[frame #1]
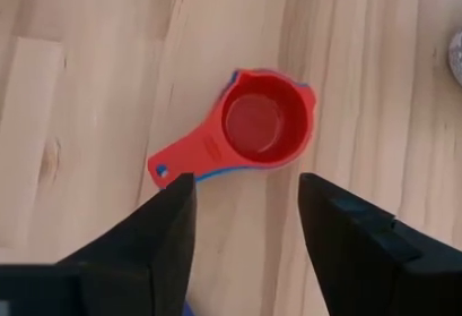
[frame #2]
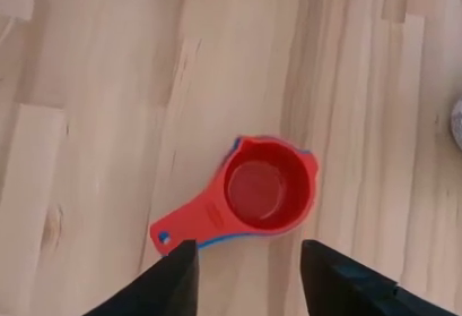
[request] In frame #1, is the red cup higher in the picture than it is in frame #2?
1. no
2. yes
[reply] 2
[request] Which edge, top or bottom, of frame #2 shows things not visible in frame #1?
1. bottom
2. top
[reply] 2
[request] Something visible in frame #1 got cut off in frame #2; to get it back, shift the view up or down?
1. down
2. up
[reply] 1
